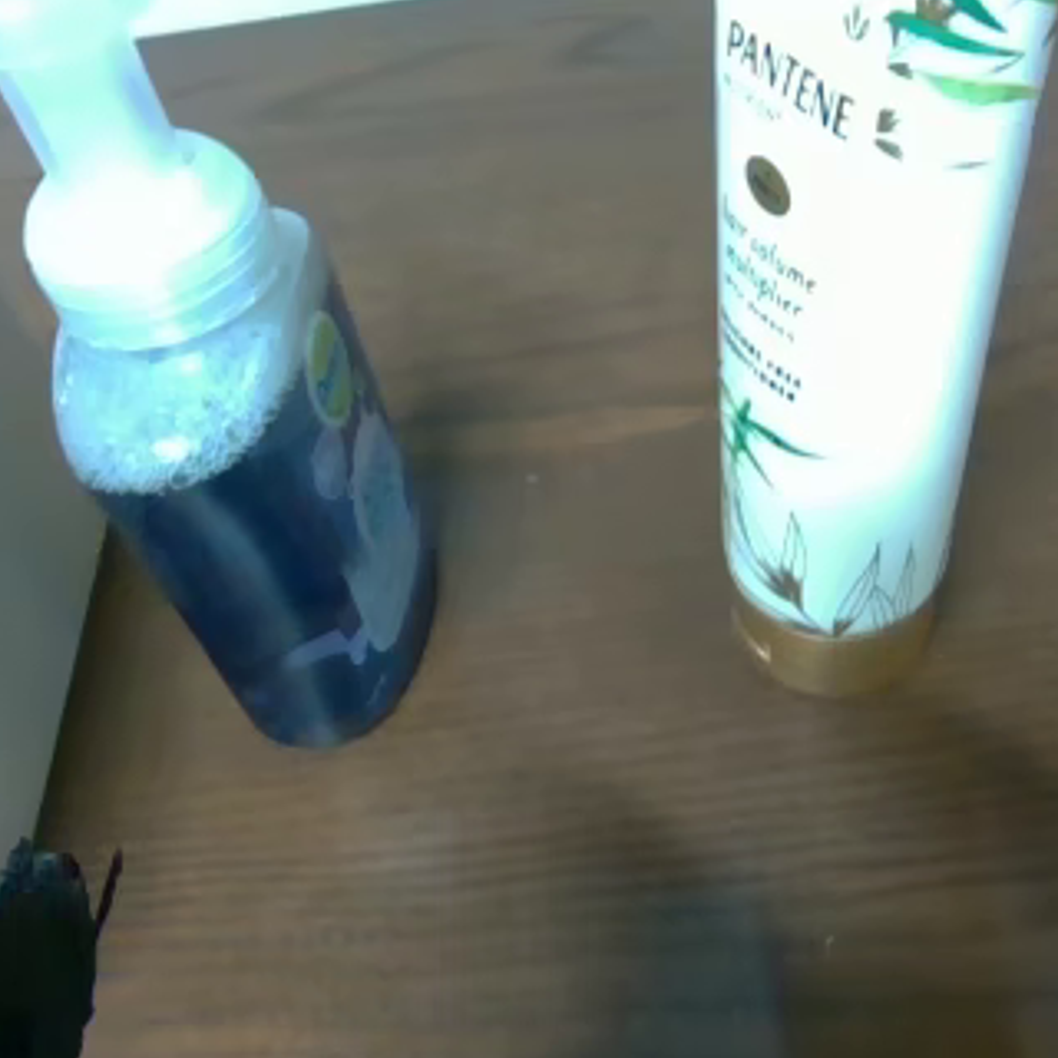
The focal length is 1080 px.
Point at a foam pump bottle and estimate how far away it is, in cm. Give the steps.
Location: (216, 398)
Edges: (54, 386), (338, 284)
Apparent size = √((338 - 54)² + (386 - 284)²) = 302 px
Physical size ≈ 5.6 cm
Depth = focal length · physical size / apparent size = 1080 · 5.6 / 302 = 20.0 cm
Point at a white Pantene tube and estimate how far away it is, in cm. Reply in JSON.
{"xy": [877, 71], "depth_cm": 13.9}
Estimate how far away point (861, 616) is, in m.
0.23
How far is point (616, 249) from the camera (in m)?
0.38
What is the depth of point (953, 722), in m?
0.24
